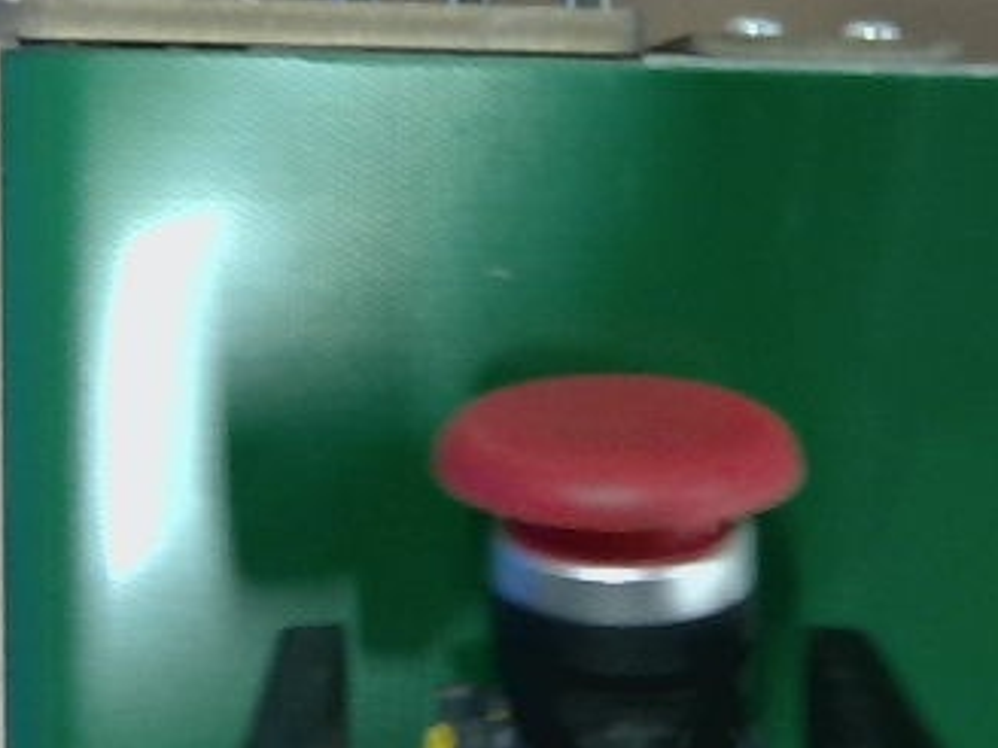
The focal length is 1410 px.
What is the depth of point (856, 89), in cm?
17.5
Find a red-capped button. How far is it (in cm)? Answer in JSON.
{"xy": [588, 451], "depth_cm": 15.2}
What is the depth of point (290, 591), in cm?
18.0
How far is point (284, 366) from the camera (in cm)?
17.8
